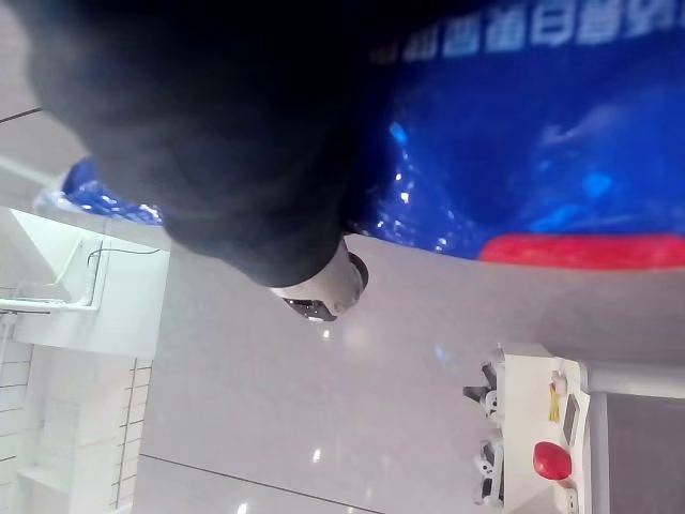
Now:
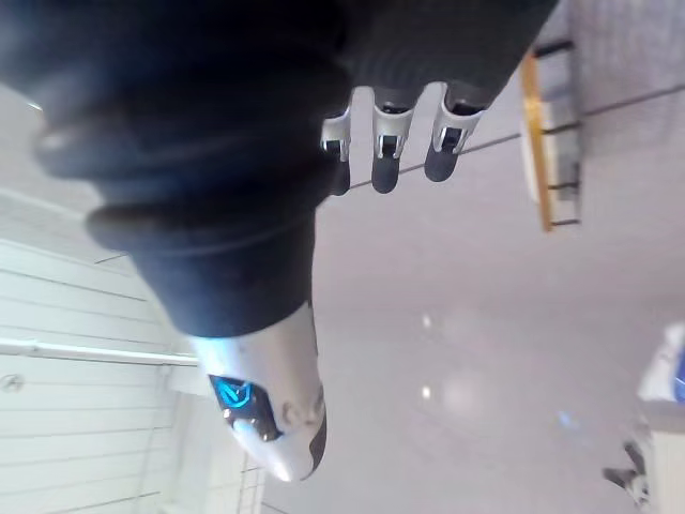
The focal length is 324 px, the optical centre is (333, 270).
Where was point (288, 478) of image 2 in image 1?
moved
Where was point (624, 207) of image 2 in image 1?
hidden
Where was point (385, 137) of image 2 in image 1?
moved
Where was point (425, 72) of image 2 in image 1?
on the gripper
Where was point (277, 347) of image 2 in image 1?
moved
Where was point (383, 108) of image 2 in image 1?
moved
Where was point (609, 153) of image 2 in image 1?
hidden
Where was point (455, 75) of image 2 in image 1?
on the gripper
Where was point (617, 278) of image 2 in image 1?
hidden
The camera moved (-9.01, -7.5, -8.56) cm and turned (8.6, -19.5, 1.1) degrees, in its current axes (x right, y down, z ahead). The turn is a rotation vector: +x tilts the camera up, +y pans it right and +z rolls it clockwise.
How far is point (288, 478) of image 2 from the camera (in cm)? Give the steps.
Match in image 1: it moved, so can't triangulate
Depth by eye ≈ 9.5 cm
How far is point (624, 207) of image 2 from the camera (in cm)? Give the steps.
Match in image 1: hidden, so can't triangulate
Depth by eye ≈ 55.8 cm
